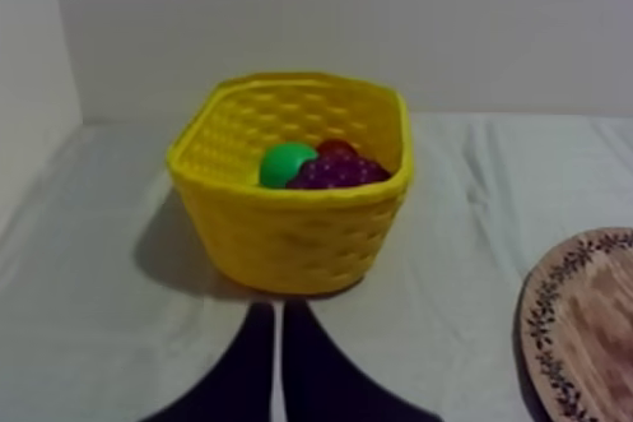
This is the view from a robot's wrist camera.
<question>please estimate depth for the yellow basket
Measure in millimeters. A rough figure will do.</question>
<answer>346 millimetres</answer>
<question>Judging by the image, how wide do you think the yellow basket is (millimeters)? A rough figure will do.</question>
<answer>173 millimetres</answer>
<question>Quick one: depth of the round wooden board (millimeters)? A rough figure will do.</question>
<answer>311 millimetres</answer>
